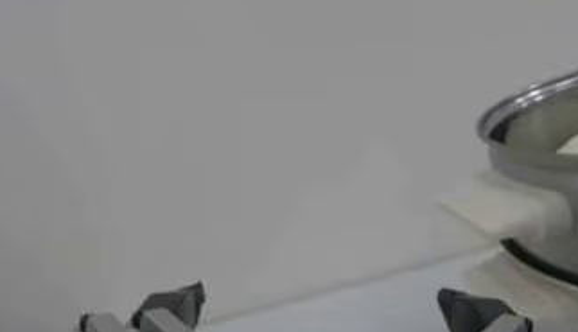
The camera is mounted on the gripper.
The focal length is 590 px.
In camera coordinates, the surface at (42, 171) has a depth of 0.69 m.
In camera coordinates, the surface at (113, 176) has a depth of 0.69 m.
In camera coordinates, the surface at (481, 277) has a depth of 0.39 m.
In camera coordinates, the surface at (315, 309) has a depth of 0.69 m.
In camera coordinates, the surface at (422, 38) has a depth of 0.65 m.
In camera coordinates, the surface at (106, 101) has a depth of 0.67 m.
